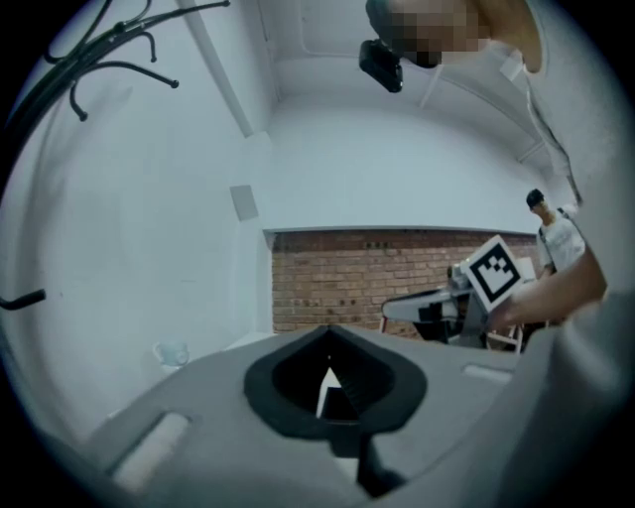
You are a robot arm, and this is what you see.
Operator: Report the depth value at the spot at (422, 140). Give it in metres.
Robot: about 1.015 m
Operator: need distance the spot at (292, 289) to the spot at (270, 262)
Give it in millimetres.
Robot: about 239 mm
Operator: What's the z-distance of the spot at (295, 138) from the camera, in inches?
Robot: about 40.4 in
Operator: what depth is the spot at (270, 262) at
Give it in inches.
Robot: about 39.5 in
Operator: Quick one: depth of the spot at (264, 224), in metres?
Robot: about 0.904 m
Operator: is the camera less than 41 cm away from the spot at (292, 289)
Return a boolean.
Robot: false
